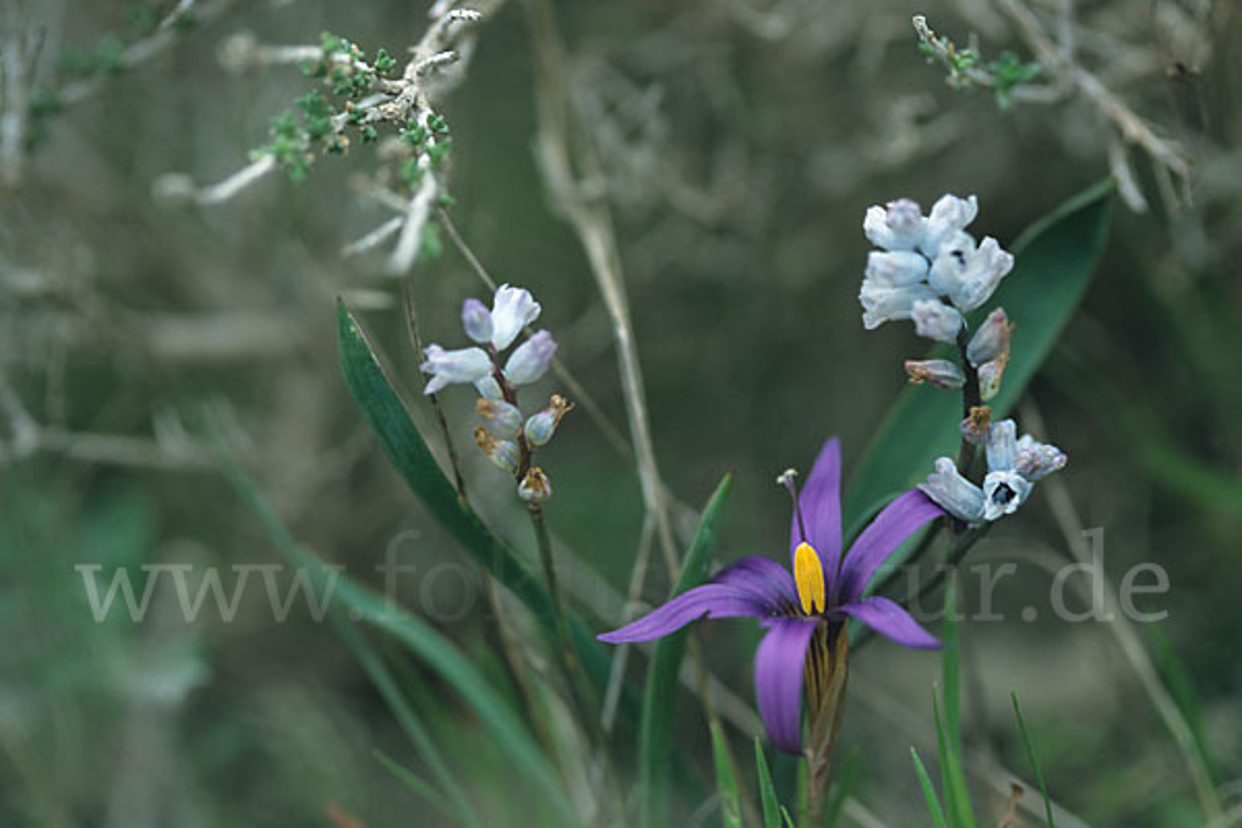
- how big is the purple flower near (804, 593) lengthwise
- around 4.2 centimetres
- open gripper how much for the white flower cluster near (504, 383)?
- around 1.5 centimetres
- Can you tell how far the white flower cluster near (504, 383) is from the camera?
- around 20.8 centimetres
